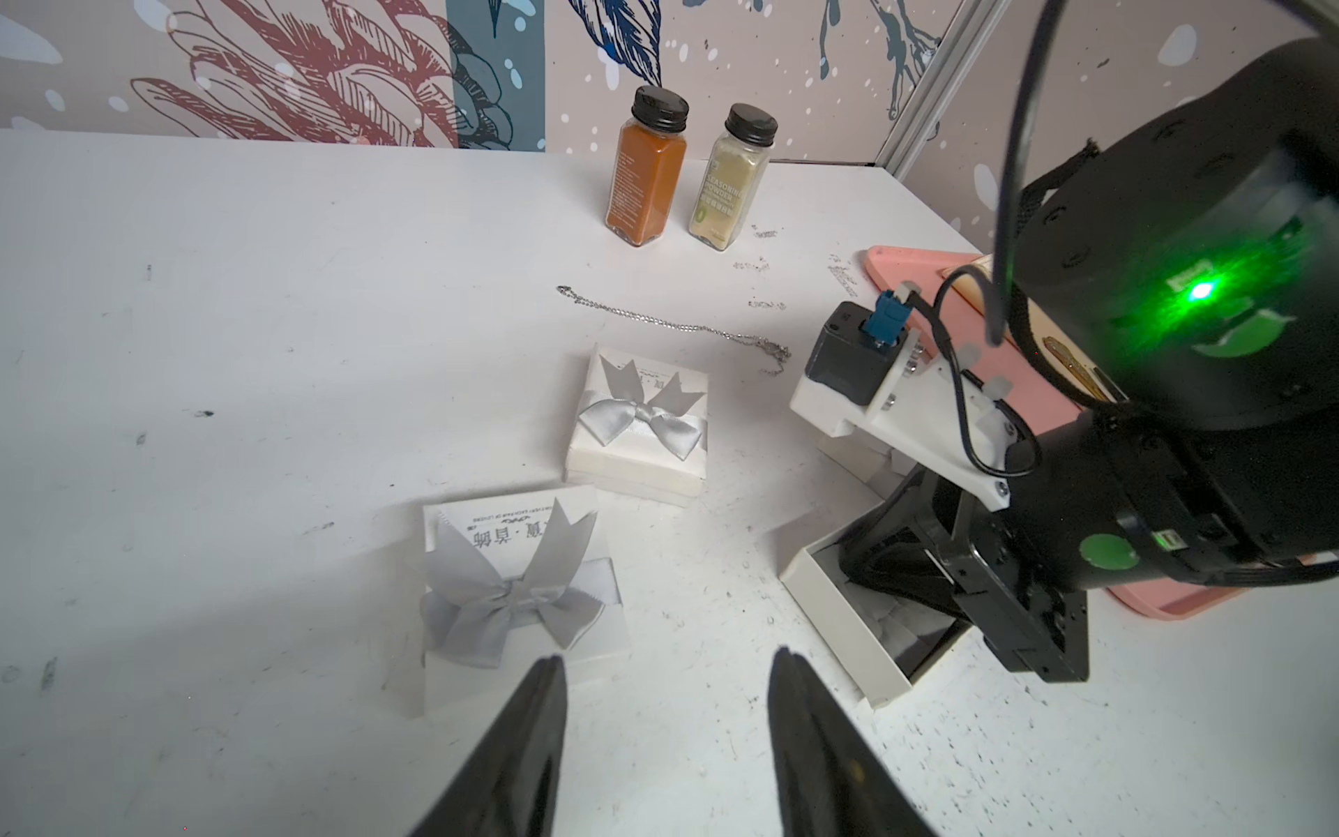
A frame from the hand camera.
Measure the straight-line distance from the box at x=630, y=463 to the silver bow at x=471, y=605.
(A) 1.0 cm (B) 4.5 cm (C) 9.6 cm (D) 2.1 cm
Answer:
C
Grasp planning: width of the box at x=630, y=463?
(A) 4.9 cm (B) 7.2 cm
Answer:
B
